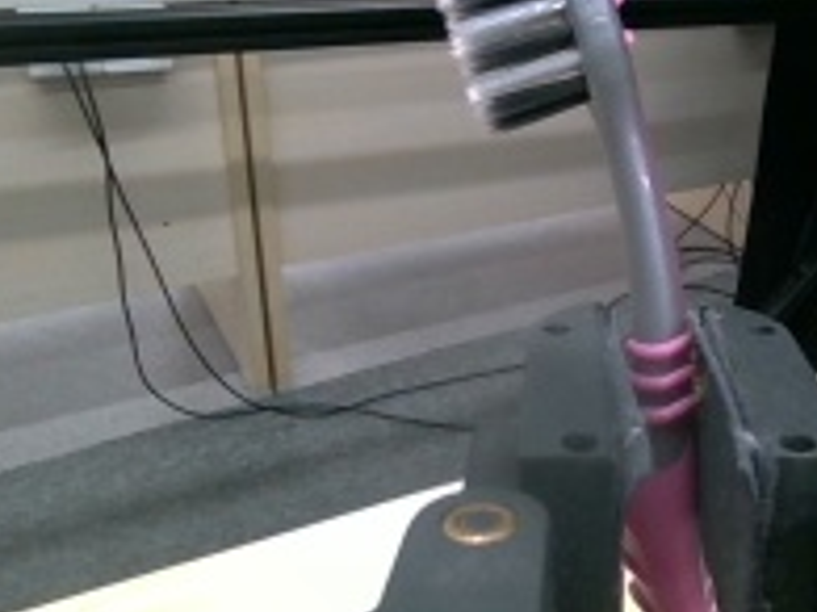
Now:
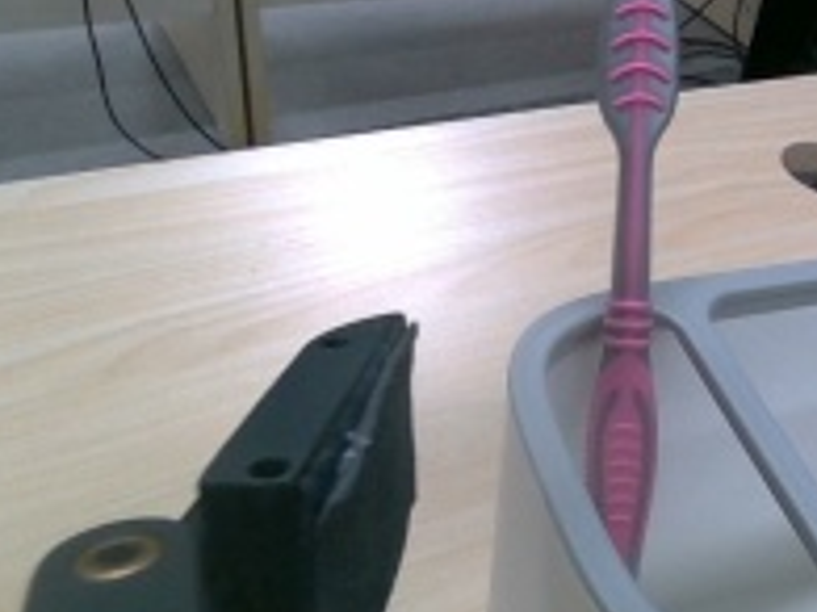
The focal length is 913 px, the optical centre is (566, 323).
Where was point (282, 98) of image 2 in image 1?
[303, 338]
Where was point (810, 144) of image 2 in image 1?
hidden
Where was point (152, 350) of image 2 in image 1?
out of view
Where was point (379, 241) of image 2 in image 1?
out of view
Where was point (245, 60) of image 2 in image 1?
[267, 313]
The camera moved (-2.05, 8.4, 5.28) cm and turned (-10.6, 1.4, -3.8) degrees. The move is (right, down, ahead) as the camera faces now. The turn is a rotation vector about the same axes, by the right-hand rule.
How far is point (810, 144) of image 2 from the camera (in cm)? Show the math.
Same point in image 1: hidden, so can't triangulate
Depth ≈ 45.8 cm
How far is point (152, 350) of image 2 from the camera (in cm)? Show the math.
Same point in image 1: out of view, so can't triangulate
Depth ≈ 28.6 cm
